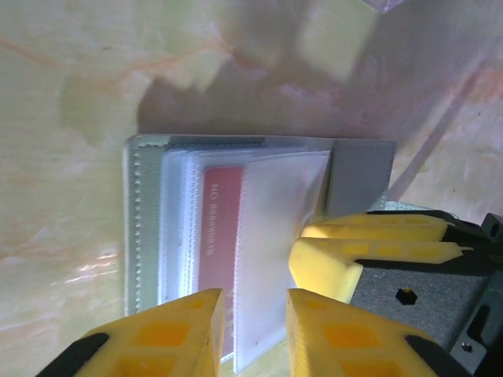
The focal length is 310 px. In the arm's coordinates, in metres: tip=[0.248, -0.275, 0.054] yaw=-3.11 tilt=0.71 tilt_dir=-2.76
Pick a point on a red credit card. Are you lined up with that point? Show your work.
Red credit card: pixel (222, 236)
Spot straight below the gripper: (209, 250)
Offset right in the image ≈ 0.005 m
Offset up in the image ≈ 0.004 m
Image right, in the arm's axes = (cos(yaw), sin(yaw)) = (cos(-3.11), sin(-3.11)) = (-1.000, -0.032)
Image up, in the arm's axes = (-sin(yaw), cos(yaw)) = (0.032, -1.000)
Move = offset right × image right + offset up × image up = 0.005 × (-1.000, -0.032) + 0.004 × (0.032, -1.000) = (-0.005, -0.004) m
Target = tip + move = (0.248, -0.275) + (-0.005, -0.004) = (0.243, -0.279) m
Length of the move = √((-0.005)² + (-0.004)²) = 0.006 m
Lined up (within 0.02 m)? 0.006 < 0.02, so yes
